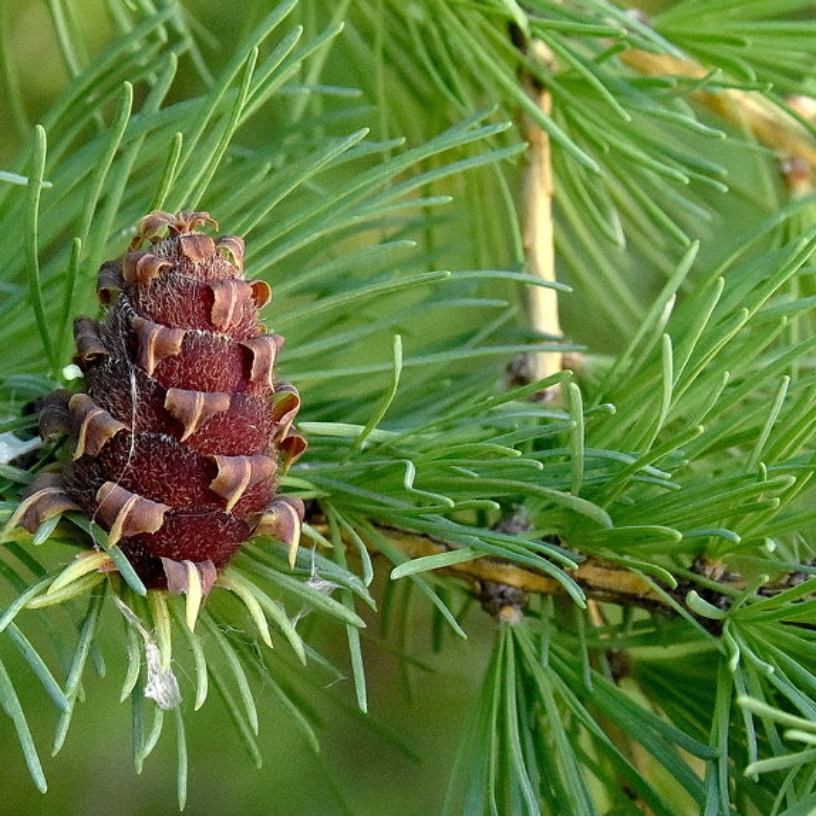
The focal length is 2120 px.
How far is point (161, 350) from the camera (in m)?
0.130
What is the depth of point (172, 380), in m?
0.131
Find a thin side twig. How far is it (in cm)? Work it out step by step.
Pixel: (539, 248)
Edges: (536, 86), (546, 401)
Size in pixels = √((546 − 536)² + (401 − 86)²) = 315 px
Real size ≈ 2.5 cm
Distance from the camera = focal length × real size / size in pixels = 2120 × 2.5 / 315 = 16.8 cm
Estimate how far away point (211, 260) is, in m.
0.134
